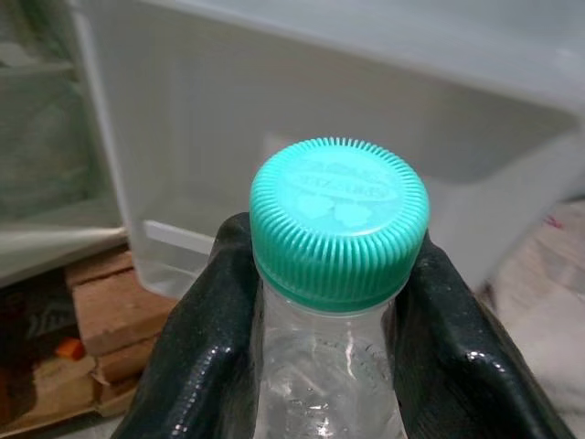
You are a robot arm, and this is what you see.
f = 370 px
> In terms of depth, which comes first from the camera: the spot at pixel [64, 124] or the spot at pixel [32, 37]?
the spot at pixel [32, 37]
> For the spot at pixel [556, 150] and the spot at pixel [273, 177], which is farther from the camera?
the spot at pixel [556, 150]
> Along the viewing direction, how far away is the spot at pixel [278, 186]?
approximately 6.7 centimetres
